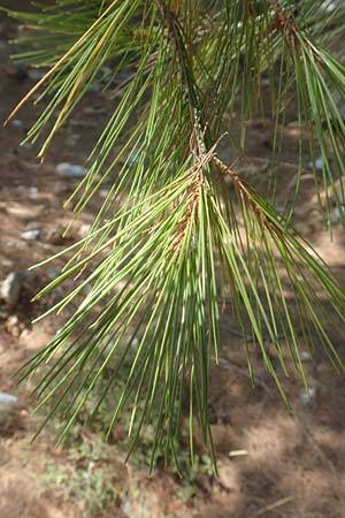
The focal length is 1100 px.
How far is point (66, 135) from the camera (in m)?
2.907
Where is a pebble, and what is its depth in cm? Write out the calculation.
Pixel: (71, 170)
Edges: (56, 168), (86, 173)
Size in pixels = √((86 - 56)² + (173 - 168)²) = 30 px
True size ≈ 7.5 cm
Distance from the camera = focal length · true size / size in pixels = 1100 · 7.5 / 30 = 275.0 cm
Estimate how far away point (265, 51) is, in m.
1.631
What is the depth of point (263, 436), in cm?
205.5
